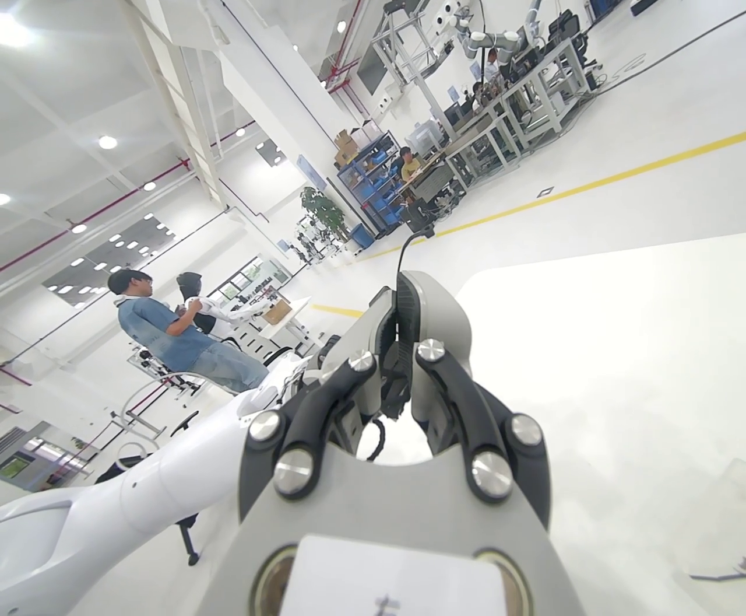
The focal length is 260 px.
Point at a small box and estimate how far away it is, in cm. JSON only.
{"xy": [281, 308], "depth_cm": 274.6}
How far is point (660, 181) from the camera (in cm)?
153.5
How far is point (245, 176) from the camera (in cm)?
614.4
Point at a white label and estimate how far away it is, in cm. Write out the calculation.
Pixel: (338, 576)
Opposite edges: (291, 575), (500, 575)
Apparent size = 500 - 291 = 209 px
True size ≈ 3.6 cm
Depth = focal length * true size / apparent size = 260 * 3.6 / 209 = 4.5 cm
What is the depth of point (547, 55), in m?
3.062
